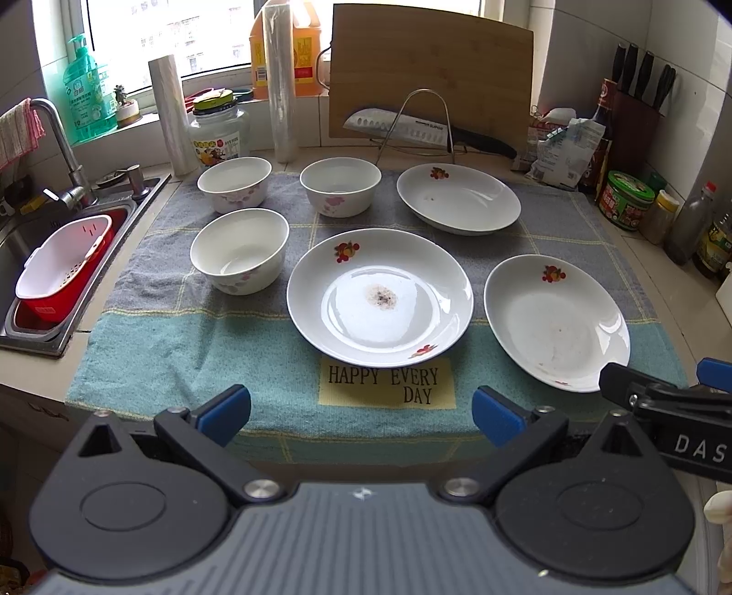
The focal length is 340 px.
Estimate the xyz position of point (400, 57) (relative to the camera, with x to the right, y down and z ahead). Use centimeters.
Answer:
(6.3, -40.8, 44.5)

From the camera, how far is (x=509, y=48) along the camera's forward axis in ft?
1.384

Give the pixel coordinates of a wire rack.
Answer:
(450, 126)

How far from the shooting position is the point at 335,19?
40.7 cm

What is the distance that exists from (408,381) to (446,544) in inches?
10.00

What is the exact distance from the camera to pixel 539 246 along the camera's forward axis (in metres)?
0.426

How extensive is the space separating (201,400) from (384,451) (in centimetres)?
16.6

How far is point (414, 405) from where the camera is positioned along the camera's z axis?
28.0 centimetres

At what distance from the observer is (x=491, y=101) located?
18.80 inches

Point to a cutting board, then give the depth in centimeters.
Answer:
(430, 73), 45.9 centimeters

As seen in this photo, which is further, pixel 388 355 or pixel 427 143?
pixel 427 143

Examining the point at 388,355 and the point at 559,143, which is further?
the point at 559,143

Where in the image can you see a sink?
[27, 256]

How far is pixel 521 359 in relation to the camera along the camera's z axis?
0.982 feet

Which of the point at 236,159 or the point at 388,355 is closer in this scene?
the point at 388,355

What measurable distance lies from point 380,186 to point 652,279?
0.474m

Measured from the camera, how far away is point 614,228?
0.480 m

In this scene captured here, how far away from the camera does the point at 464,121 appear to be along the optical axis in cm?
49.9

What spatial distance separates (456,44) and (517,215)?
319 mm

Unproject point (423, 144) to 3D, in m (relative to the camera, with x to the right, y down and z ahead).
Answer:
(0.104, -0.273, 0.521)
